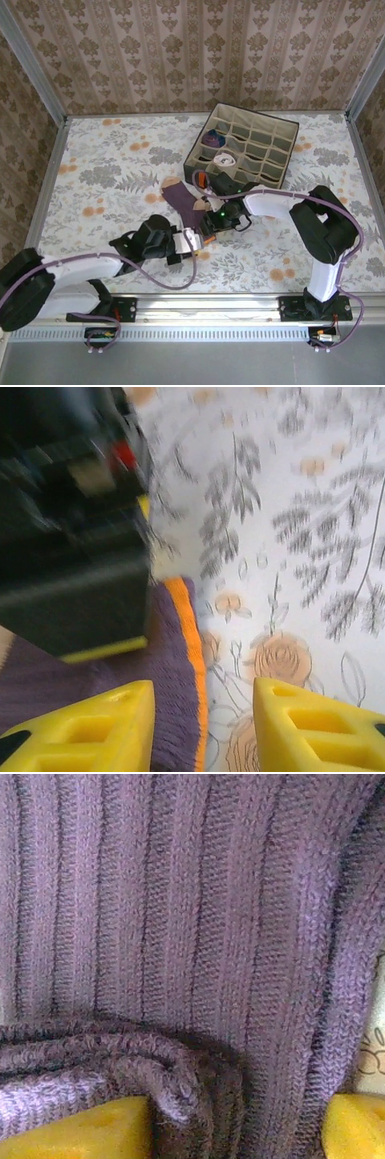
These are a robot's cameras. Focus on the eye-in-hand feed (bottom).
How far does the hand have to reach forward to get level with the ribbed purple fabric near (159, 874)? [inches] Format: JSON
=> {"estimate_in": 0.6}
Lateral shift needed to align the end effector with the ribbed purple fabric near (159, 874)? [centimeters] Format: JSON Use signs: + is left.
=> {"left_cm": 1.7}
